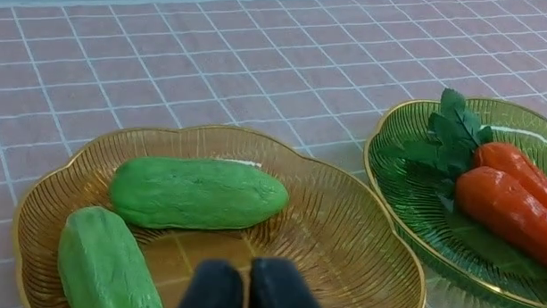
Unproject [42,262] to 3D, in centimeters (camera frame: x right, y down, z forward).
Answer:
(-13.6, 6.4, 47.3)

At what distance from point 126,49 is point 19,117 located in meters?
0.14

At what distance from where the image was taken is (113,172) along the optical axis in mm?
537

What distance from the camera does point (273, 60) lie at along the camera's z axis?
753 mm

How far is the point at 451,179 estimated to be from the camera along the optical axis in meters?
0.65

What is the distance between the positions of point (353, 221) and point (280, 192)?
0.06 metres

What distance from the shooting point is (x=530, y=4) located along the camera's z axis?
1.00 m

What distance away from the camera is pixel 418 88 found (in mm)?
771

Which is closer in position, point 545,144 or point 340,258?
point 340,258

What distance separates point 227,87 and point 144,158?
191mm

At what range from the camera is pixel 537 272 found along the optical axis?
593 mm

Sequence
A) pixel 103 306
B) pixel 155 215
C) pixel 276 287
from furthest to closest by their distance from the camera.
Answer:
1. pixel 155 215
2. pixel 103 306
3. pixel 276 287

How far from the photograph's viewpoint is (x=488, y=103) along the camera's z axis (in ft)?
2.27

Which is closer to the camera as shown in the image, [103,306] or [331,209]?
[103,306]

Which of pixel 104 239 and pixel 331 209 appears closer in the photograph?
pixel 104 239

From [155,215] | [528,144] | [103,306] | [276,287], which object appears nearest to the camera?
[276,287]

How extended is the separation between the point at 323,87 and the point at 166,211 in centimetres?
27.1

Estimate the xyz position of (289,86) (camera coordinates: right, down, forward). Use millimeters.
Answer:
(14, -61, 721)

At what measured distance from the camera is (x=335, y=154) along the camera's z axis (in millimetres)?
655

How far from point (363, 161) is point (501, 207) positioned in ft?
0.34

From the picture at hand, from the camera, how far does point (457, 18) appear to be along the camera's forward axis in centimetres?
91.7

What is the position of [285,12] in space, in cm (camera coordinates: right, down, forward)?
(1.2, -14.9, 83.8)

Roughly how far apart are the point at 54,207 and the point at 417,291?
0.23 metres
